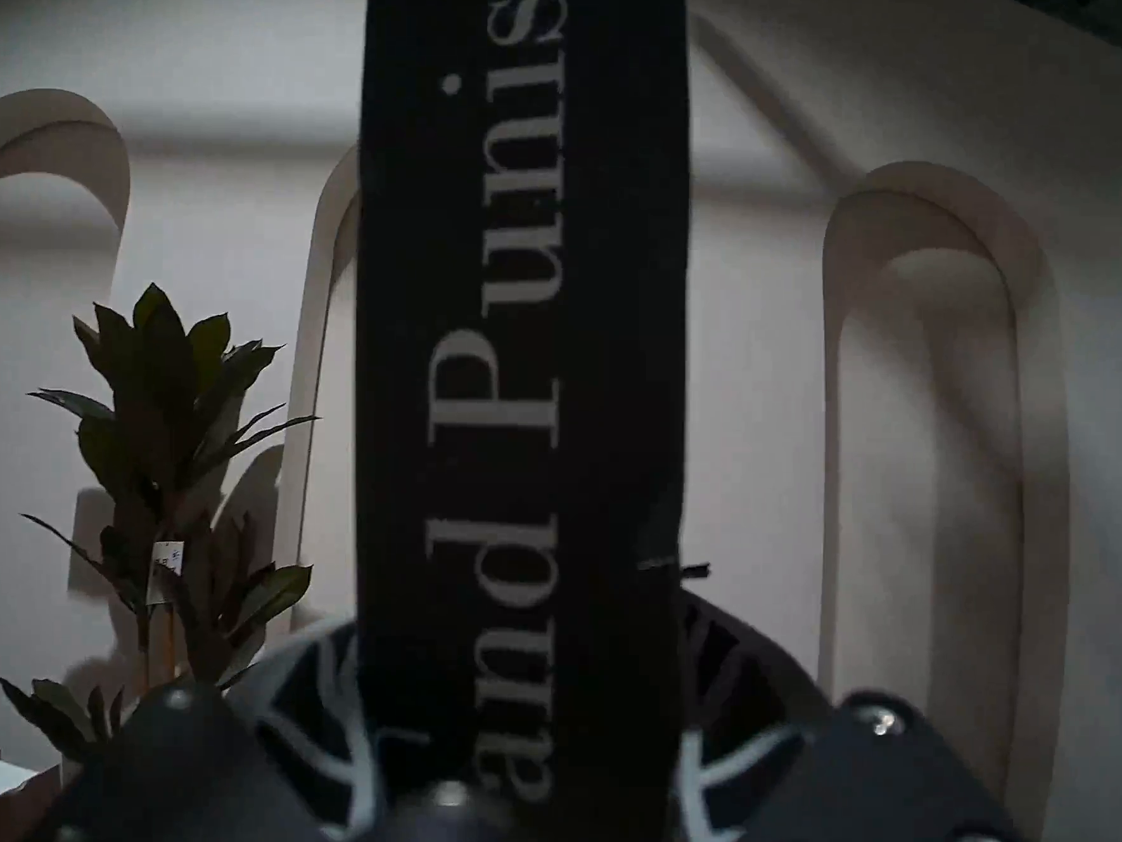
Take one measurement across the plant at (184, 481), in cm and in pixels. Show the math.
True span ~ 71.6 cm
Endpoints: (74, 320), (275, 614)
Span in the image = sqrt((275 - 74)**2 + (614 - 320)**2) = 356 px
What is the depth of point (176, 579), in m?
1.194
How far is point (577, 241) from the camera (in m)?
0.077
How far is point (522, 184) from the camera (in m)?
0.078
